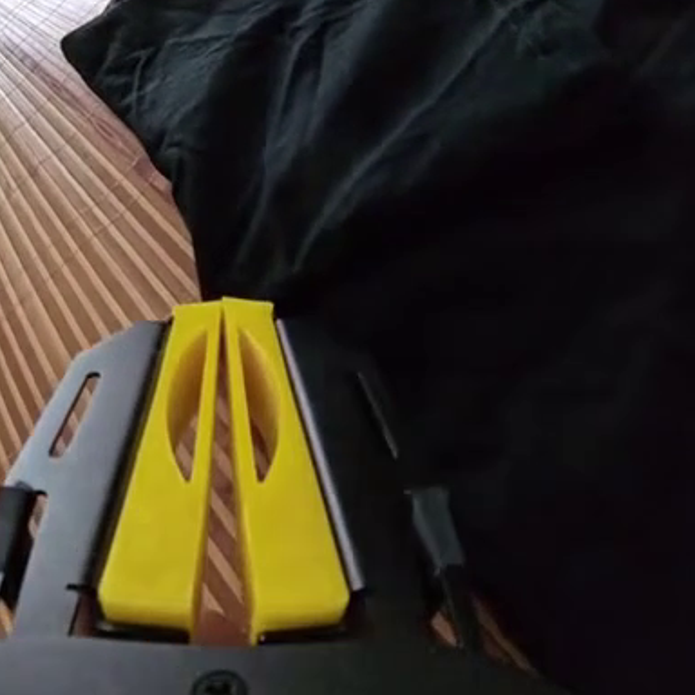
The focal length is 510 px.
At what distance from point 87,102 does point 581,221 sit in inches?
14.45

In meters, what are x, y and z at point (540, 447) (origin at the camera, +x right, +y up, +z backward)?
(0.069, -0.035, -0.178)

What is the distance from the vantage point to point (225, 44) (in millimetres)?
302

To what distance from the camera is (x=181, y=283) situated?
0.258m

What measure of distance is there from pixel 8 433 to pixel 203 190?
0.605 ft

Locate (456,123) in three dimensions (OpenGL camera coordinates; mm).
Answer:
(55, 103, -229)

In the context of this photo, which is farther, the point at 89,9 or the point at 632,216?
the point at 89,9

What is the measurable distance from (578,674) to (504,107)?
23.0 centimetres

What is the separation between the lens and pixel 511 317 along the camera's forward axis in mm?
197

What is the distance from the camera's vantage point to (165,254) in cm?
26.9

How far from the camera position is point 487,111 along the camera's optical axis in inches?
8.91

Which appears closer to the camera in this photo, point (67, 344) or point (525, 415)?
point (525, 415)

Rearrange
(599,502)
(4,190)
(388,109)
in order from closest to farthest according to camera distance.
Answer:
(599,502) < (388,109) < (4,190)

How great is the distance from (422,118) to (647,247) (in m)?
0.118

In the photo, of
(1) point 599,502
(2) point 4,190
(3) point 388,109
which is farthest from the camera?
(2) point 4,190

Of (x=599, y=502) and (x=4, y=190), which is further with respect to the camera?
(x=4, y=190)

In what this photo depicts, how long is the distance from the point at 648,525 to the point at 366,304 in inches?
5.37

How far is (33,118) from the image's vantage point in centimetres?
36.6

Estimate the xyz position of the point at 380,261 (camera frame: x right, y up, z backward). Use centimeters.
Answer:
(1.5, 3.6, -21.8)

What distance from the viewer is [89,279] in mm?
277

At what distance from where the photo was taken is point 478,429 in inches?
7.36

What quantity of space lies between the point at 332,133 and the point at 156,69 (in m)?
0.163

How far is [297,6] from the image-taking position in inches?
11.69
